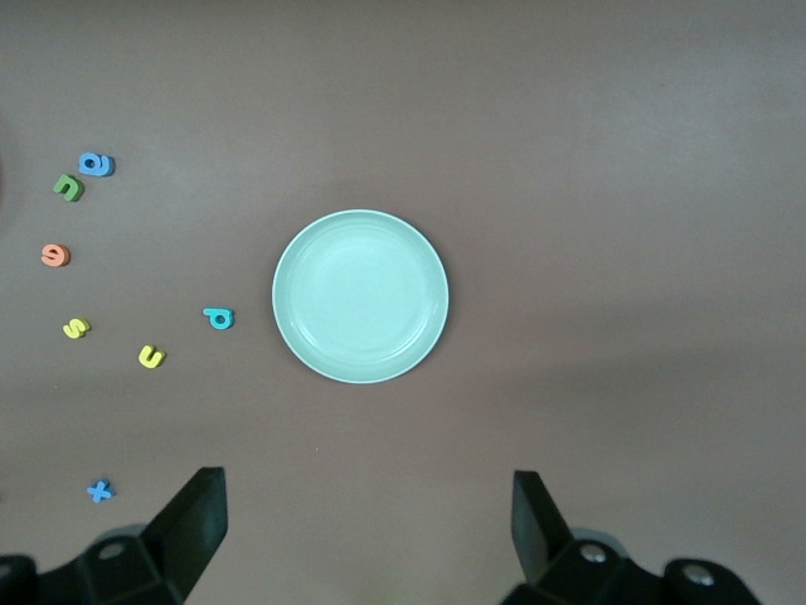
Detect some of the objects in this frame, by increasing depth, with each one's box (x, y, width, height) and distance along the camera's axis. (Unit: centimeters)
1. blue letter: [79, 153, 36, 23]; 54.8 cm
2. orange letter: [42, 245, 29, 22]; 55.8 cm
3. light turquoise plate: [272, 209, 176, 174]; 57.2 cm
4. blue letter: [203, 308, 31, 22]; 58.0 cm
5. blue plus sign: [87, 479, 28, 24]; 60.7 cm

